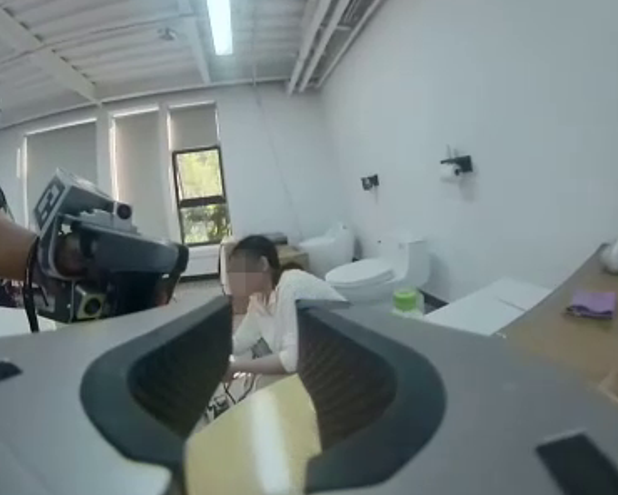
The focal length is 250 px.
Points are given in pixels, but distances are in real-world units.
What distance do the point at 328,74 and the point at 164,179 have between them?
2629 mm

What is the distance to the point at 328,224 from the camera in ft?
11.366

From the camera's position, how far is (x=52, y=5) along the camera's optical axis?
730mm

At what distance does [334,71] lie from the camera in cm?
253.3

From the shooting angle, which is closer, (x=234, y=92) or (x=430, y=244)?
(x=430, y=244)

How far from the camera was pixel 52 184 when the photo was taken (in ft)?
0.567

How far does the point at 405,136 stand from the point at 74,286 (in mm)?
2094

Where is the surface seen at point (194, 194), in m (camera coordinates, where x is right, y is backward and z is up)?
(-1.589, -3.239, 0.685)

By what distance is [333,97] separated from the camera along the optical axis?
2787 millimetres

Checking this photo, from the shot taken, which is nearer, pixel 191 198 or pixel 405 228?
pixel 405 228

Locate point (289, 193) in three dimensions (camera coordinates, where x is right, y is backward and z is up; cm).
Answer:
(-24.5, -329.3, 70.8)

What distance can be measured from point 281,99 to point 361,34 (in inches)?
60.59

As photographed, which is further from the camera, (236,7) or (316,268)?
(316,268)

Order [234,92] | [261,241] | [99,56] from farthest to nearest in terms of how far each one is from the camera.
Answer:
[234,92]
[99,56]
[261,241]

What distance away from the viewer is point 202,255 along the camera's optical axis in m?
3.233

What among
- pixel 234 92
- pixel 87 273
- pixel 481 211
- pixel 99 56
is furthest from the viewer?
pixel 234 92

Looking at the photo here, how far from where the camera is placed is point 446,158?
1.495 meters

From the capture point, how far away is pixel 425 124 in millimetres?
1571

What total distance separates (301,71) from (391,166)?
1586 millimetres

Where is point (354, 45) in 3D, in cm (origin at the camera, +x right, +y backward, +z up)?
(53.8, -198.5, 191.7)

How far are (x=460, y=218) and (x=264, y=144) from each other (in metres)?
2.506

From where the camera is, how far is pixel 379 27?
5.135ft

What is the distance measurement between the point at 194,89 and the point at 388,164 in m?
2.748
